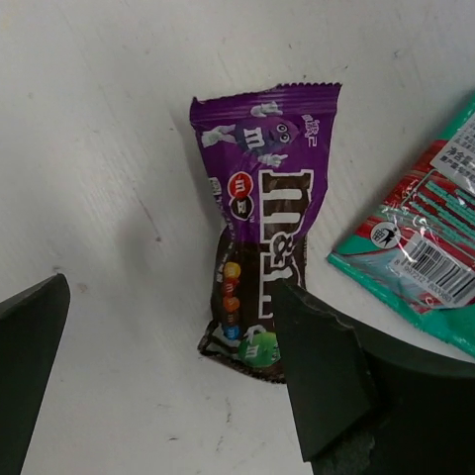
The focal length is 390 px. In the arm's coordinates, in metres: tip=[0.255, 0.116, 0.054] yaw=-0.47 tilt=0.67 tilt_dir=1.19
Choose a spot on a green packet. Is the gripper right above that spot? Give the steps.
Green packet: at (426, 252)
Spot straight below the gripper: (178, 258)
Gap right in the picture ≈ 0.107 m
Gap up in the picture ≈ 0.011 m
Picture right, in the arm's axes = (cos(yaw), sin(yaw)) = (cos(-0.47), sin(-0.47)) = (0.892, -0.453)
Picture up, in the arm's axes = (-sin(yaw), cos(yaw)) = (0.453, 0.892)
Move = gap right × picture right + gap up × picture up = 0.107 × (0.892, -0.453) + 0.011 × (0.453, 0.892) = (0.100, -0.039) m
Goal = tip + move = (0.255, 0.116) + (0.100, -0.039) = (0.355, 0.077) m
Distance to move = √(0.100² + (-0.039)²) = 0.107 m
Lined up (within 0.02 m)? 0.107 ≥ 0.02, so no
